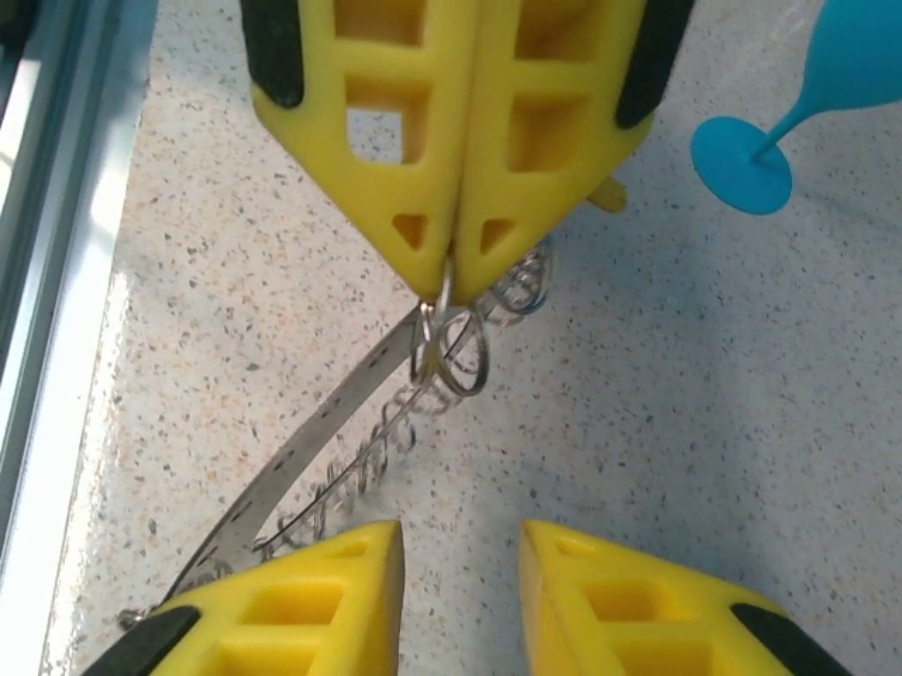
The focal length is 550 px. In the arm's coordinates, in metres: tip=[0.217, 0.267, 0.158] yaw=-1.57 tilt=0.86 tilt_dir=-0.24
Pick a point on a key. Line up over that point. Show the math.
Key: at (610, 193)
Going straight down, the gripper lands at: (367, 554)
Gap right in the picture ≈ 0.130 m
Gap up in the picture ≈ 0.194 m
Picture right, in the arm's axes = (cos(yaw), sin(yaw)) = (cos(-1.57), sin(-1.57)) = (0.001, -1.000)
Picture up, in the arm's axes = (-sin(yaw), cos(yaw)) = (1.000, 0.001)
Move = gap right · picture right + gap up · picture up = 0.130 · (0.001, -1.000) + 0.194 · (1.000, 0.001) = (0.194, -0.130) m
New position = tip + move = (0.217, 0.267) + (0.194, -0.130) = (0.411, 0.137) m
Length of the move = √(0.194² + (-0.130)²) = 0.234 m
Lined up already (within 0.02 m)? 0.234 ≥ 0.02, so no
